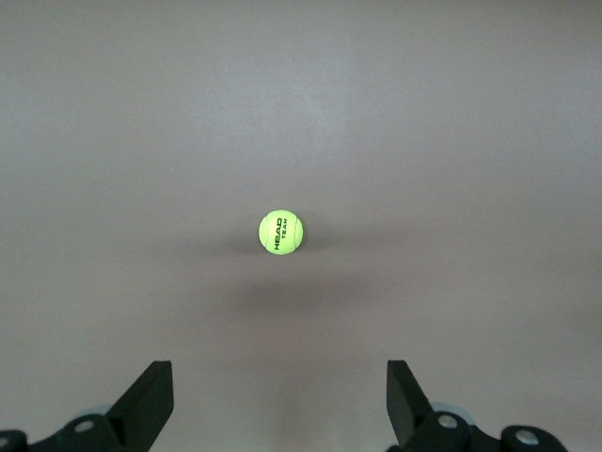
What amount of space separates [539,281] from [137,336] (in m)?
0.681

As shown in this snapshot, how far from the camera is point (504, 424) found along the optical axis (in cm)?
65.4

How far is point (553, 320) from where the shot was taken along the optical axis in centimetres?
62.0

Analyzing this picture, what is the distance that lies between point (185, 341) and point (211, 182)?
0.272m

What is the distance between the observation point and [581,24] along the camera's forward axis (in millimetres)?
534

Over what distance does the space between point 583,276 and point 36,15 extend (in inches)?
36.95

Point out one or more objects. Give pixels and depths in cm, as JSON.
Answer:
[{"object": "tennis ball", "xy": [280, 233], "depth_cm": 52.0}]

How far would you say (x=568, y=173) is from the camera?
1.885ft

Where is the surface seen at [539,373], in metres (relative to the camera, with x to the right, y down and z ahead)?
(0.415, 0.252, 0.637)

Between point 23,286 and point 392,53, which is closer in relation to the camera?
point 392,53

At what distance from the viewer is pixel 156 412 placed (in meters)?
0.137

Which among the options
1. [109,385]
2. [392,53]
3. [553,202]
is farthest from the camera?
[109,385]

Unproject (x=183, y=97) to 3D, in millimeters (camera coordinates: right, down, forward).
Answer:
(-179, -198, 542)

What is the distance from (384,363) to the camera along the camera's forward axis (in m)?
0.626

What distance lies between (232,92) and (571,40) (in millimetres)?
510

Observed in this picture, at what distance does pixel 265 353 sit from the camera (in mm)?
620

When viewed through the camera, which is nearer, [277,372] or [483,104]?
[483,104]

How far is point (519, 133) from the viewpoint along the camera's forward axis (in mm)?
561
